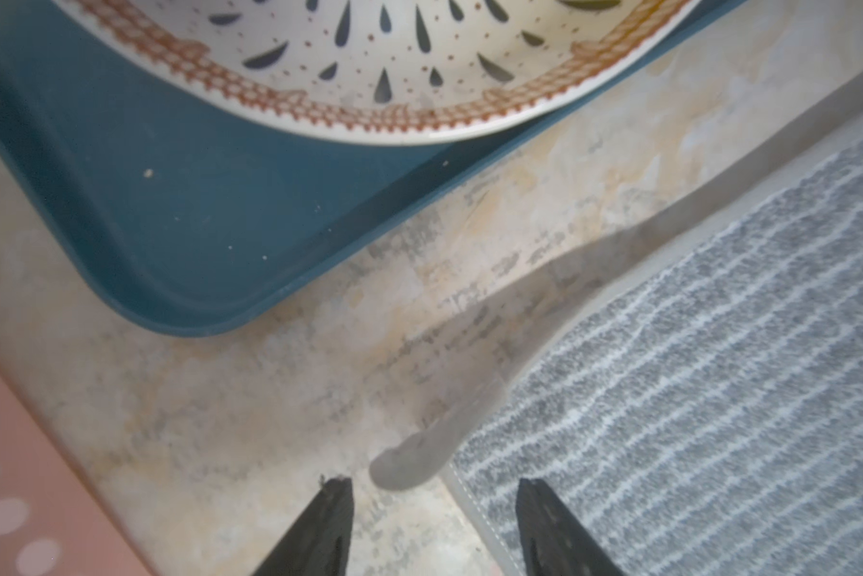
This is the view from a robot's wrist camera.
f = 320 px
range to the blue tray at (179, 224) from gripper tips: 10.9 cm
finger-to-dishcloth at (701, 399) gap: 11.4 cm
